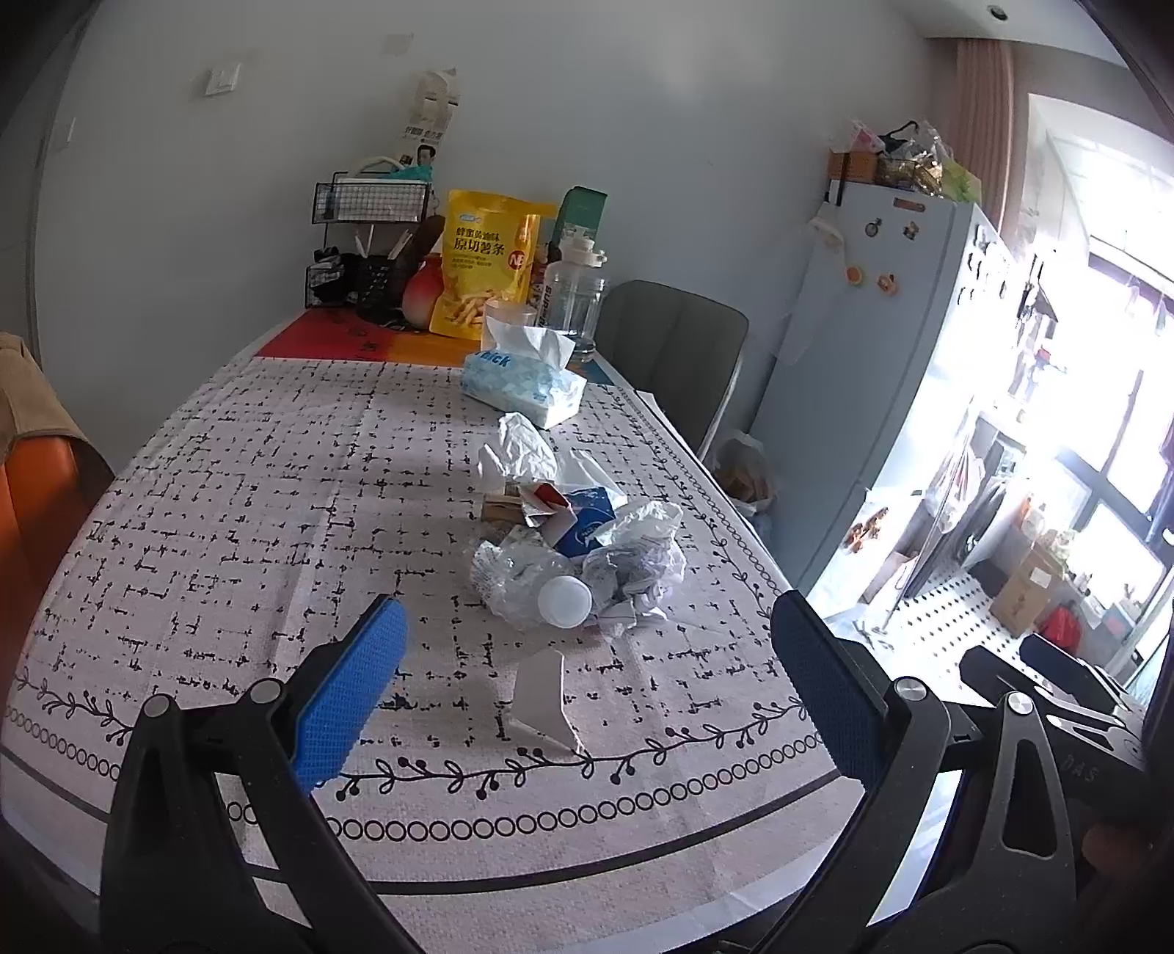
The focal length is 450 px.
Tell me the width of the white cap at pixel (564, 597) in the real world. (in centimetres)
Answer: About 3.4 cm.
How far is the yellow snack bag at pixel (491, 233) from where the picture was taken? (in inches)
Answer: 29.3 in, roughly.
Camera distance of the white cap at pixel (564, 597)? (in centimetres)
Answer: It's 26.7 cm away.
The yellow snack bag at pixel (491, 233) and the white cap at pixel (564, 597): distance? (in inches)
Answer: Looks like 28.4 in.
